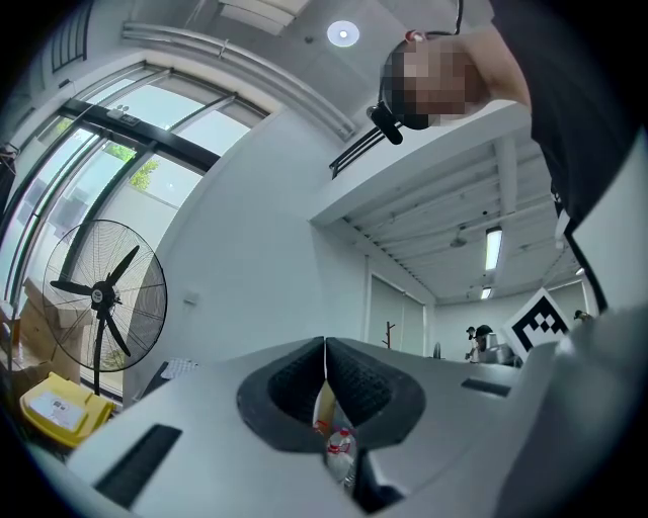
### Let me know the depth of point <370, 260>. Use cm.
273 cm.

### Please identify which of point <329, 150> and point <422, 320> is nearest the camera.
Point <329, 150>.

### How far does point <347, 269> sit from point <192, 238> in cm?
195 cm.

